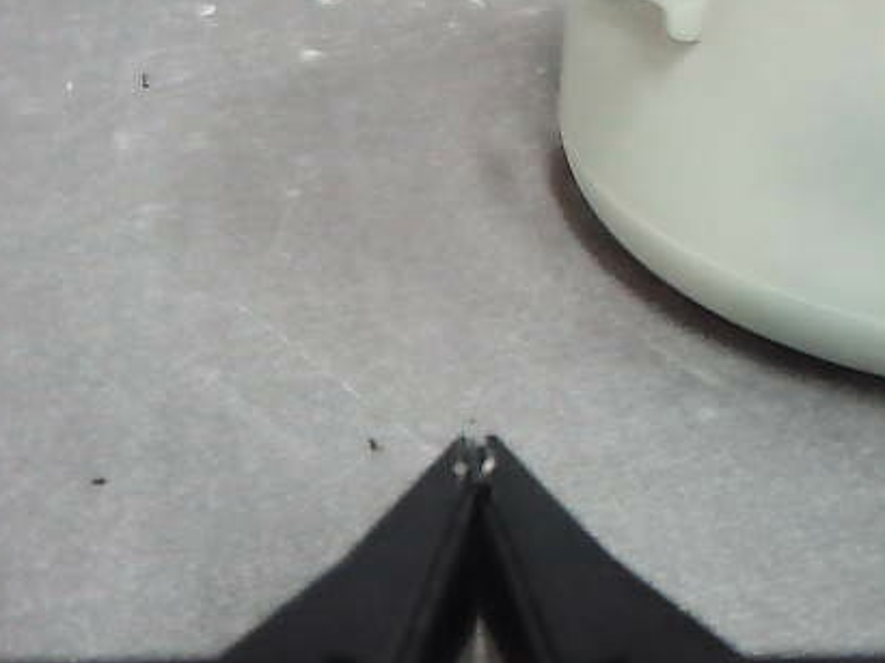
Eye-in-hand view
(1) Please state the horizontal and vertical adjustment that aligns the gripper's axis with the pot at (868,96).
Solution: In the gripper frame, pointing the fingers straight at the pot at (868,96) calls for a shift of 3.5 inches to the right and 1.2 inches up.
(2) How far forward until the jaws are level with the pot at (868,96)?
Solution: Around 4.1 inches to go.
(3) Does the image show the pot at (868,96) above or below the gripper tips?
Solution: The pot at (868,96) appears above the gripper tips in the image.
